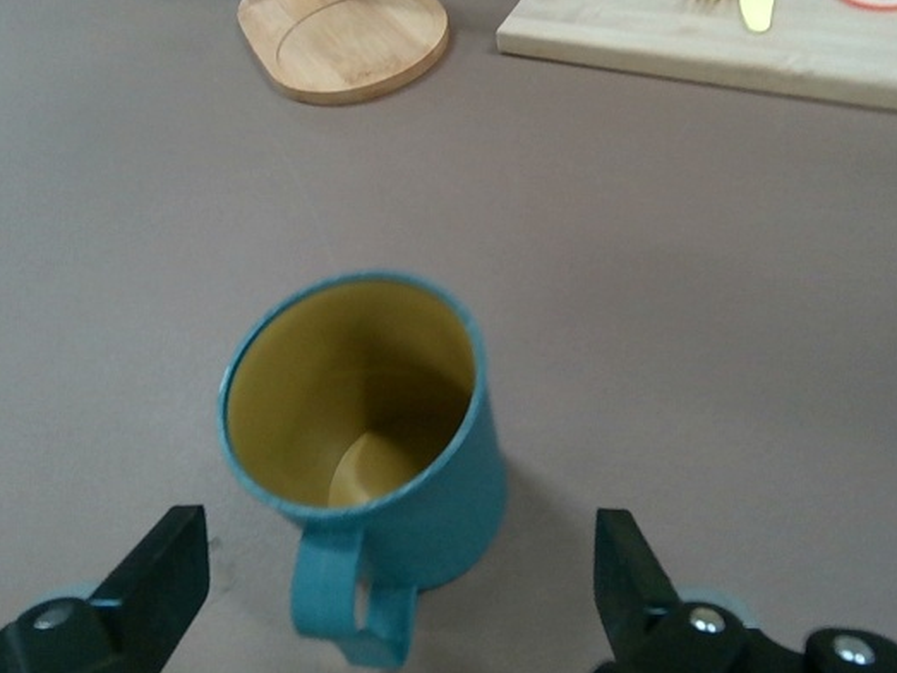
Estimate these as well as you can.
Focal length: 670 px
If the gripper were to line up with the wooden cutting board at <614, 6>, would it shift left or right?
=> right
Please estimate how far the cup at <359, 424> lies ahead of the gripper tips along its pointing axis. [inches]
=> 4.5 in
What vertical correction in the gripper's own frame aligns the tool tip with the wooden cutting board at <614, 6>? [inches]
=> up: 9.1 in
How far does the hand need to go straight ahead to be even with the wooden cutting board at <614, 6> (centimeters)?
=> 29.8 cm
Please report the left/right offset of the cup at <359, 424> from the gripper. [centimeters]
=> left: 2.5 cm
